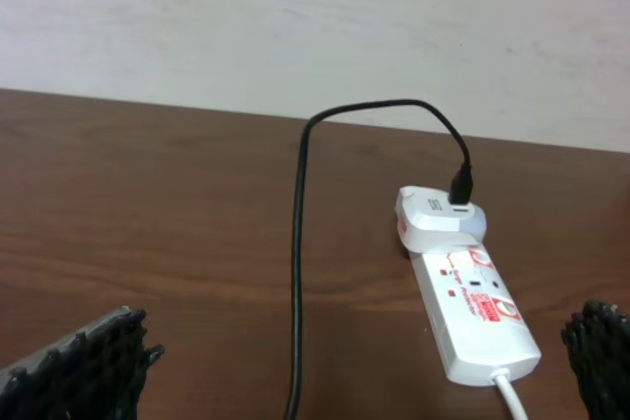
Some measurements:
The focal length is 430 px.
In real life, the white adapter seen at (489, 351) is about 158 millimeters long.
